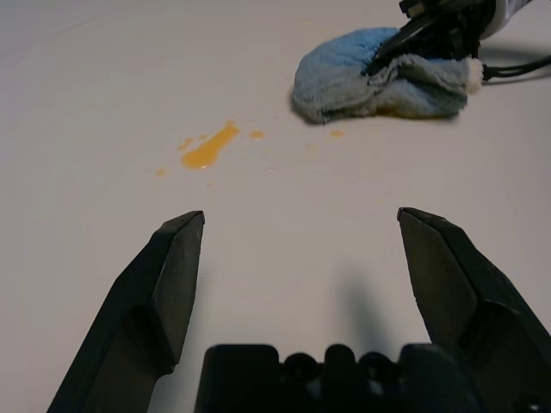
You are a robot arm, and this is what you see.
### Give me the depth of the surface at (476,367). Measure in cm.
8.2 centimeters.

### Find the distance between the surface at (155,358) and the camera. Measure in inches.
3.3 inches.

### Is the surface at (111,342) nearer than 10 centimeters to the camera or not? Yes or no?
Yes.

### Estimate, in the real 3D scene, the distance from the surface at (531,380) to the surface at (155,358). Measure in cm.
8.2 centimeters.

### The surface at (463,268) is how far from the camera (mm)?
84 millimeters.

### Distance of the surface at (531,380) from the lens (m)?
0.066 meters.

